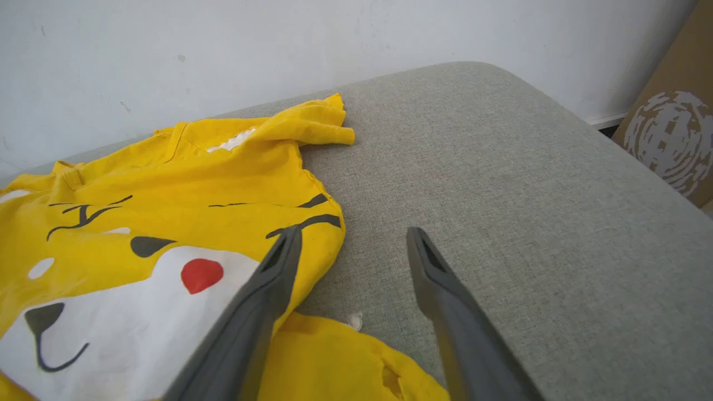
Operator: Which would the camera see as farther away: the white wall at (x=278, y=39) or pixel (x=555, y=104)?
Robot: white wall at (x=278, y=39)
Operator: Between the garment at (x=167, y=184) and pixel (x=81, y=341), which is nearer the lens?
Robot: pixel (x=81, y=341)
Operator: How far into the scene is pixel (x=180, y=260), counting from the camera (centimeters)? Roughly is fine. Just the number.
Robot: 14
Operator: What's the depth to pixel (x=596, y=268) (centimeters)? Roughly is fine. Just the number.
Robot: 16
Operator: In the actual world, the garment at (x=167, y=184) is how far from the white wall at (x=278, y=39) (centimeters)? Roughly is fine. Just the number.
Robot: 29
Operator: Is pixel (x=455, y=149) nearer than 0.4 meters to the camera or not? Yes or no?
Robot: Yes.
